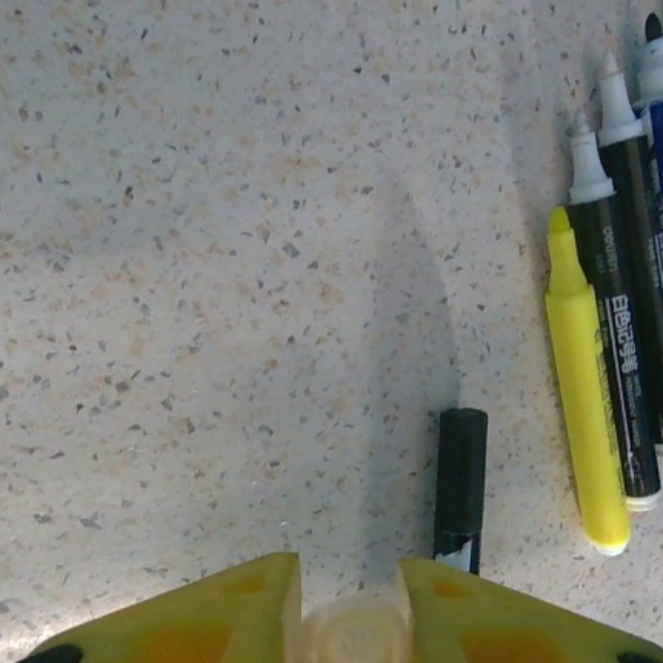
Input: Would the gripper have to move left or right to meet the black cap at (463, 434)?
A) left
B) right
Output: B)
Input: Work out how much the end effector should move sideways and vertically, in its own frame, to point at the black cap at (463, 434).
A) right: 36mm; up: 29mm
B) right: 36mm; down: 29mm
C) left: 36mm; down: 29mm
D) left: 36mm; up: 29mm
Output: B)
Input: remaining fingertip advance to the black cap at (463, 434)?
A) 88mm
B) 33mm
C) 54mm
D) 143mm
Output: A)
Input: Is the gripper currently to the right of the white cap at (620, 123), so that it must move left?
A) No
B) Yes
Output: A)
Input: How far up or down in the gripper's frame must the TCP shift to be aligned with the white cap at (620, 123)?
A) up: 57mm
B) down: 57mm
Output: A)
